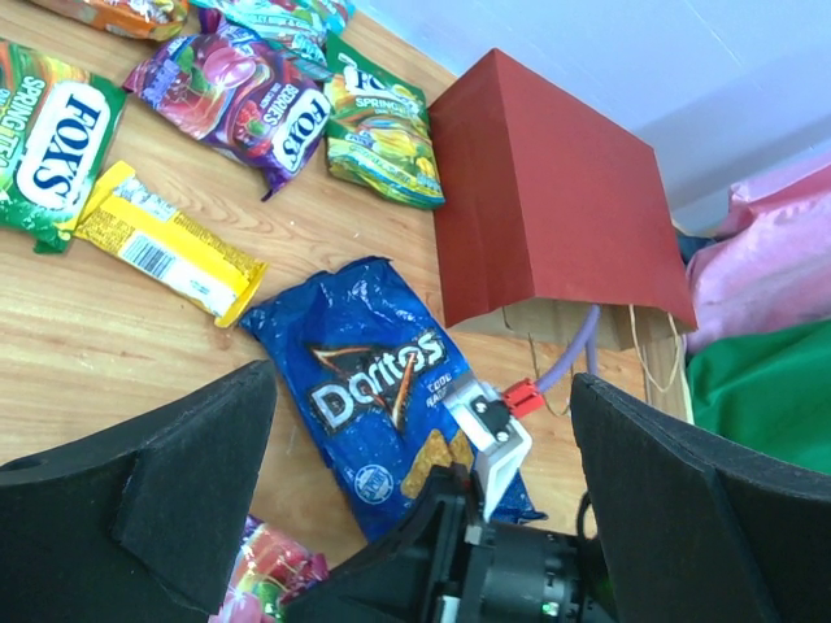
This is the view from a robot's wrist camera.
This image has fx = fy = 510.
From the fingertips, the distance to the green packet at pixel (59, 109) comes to 0.332 metres.
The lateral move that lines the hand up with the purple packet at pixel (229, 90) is 0.159 metres to the left.
